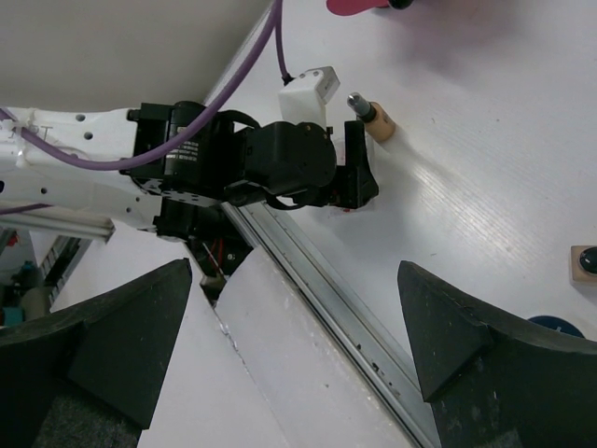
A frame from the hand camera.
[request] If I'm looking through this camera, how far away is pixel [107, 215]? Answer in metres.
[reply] 0.492 m
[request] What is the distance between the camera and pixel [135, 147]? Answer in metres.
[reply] 0.301 m
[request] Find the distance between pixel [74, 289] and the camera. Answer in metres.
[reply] 0.905 m
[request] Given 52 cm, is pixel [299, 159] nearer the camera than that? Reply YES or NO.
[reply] YES
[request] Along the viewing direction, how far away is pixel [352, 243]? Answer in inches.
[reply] 20.3 in
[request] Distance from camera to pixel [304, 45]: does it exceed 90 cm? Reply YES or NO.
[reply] NO
